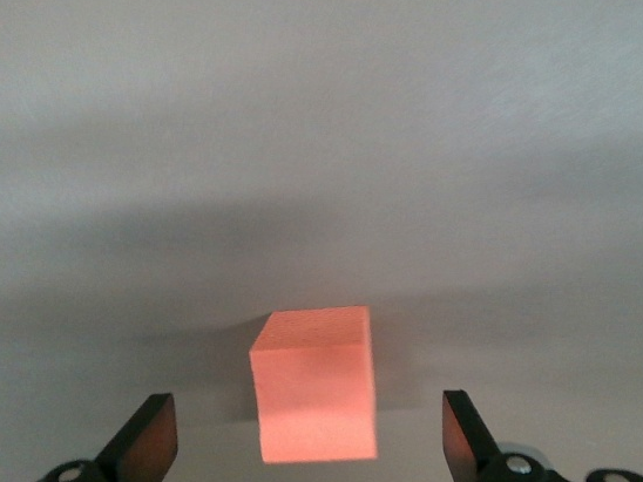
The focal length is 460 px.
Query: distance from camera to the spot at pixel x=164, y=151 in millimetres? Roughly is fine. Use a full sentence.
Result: The estimated depth of the spot at pixel x=164, y=151 from the camera is 273 millimetres.
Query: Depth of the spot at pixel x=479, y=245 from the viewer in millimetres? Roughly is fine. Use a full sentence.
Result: The estimated depth of the spot at pixel x=479, y=245 from the camera is 263 millimetres.
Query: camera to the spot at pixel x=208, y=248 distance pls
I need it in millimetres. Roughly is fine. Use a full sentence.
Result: The estimated depth of the spot at pixel x=208, y=248 from the camera is 281 millimetres.
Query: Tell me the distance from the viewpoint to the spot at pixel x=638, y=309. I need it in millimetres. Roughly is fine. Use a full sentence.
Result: The camera's distance to the spot at pixel x=638, y=309 comes out to 259 millimetres.
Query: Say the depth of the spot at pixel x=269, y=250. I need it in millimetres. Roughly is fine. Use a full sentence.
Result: Measured from the camera, the spot at pixel x=269, y=250 is 277 millimetres away.
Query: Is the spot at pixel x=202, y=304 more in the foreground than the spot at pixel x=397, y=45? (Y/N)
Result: N
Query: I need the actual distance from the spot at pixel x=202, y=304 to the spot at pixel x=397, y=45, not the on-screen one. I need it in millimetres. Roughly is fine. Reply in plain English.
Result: Straight-line distance, the spot at pixel x=202, y=304 to the spot at pixel x=397, y=45: 193 millimetres.
